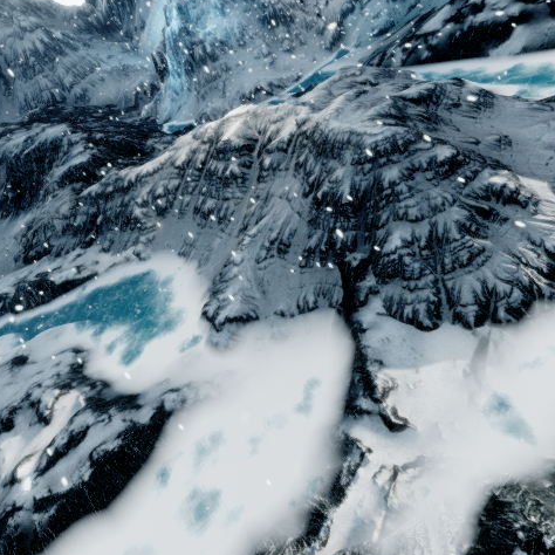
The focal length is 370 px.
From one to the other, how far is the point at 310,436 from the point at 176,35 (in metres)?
19.7

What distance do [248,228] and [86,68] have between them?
90.9ft

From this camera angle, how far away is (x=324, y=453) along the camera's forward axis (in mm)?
3958

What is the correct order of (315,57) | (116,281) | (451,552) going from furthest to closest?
(315,57) > (116,281) > (451,552)

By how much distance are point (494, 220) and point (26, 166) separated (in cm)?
1569

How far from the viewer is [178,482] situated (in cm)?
470

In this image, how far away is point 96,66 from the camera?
90.8ft

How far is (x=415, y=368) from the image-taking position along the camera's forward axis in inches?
161

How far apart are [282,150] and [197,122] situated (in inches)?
434

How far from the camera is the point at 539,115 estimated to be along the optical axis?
6.21 m

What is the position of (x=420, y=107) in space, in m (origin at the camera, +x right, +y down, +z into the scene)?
(2.66, -3.15, 6.71)

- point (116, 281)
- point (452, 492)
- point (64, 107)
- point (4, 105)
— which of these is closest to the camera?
point (452, 492)

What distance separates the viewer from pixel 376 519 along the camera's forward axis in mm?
3310

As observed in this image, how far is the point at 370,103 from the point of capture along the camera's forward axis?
688 cm

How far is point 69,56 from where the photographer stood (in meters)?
26.7

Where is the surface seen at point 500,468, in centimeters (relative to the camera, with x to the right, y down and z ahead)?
(199, 170, 330)

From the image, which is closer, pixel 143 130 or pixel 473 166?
pixel 473 166

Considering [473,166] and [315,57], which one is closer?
[473,166]

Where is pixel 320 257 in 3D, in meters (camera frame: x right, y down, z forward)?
(0.65, -0.31, 5.58)

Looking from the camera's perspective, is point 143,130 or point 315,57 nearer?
point 315,57

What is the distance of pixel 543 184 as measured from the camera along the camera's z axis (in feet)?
16.1

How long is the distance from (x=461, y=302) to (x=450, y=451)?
1.61 m

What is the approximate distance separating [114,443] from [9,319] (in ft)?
23.2
